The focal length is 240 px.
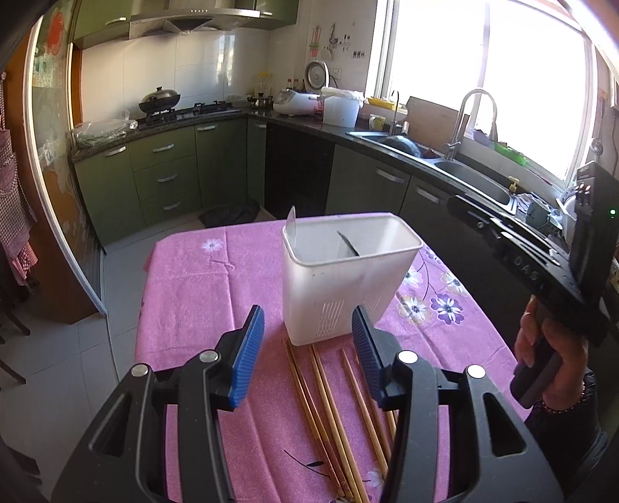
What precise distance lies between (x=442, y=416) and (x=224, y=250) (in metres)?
0.454

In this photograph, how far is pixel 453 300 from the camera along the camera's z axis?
15.29 inches

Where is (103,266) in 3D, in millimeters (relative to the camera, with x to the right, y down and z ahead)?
(-1424, 93, 1207)

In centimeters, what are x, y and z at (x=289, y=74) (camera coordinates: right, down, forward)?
(-15.4, -151.7, 159.9)

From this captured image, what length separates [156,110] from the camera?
3.887 feet

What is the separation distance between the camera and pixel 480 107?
2.825ft

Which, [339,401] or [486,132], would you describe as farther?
[486,132]

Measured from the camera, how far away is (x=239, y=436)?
7.83 inches

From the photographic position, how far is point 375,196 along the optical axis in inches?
37.26

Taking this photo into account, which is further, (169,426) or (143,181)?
(143,181)

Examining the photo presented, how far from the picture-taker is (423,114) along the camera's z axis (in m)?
1.069

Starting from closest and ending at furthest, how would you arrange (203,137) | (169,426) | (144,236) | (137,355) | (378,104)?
(169,426)
(137,355)
(378,104)
(203,137)
(144,236)

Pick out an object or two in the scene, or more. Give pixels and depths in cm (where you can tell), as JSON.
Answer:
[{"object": "tiled floor", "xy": [70, 372]}, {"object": "white plastic utensil holder", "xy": [341, 279], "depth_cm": 22.1}, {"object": "black fork", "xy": [348, 245], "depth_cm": 26.5}, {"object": "pink tablecloth", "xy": [201, 286], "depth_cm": 36.0}]

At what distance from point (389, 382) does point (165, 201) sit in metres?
1.794

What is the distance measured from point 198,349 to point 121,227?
160.7 cm

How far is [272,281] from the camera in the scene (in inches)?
15.26

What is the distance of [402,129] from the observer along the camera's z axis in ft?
3.565

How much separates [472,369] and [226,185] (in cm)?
190.1
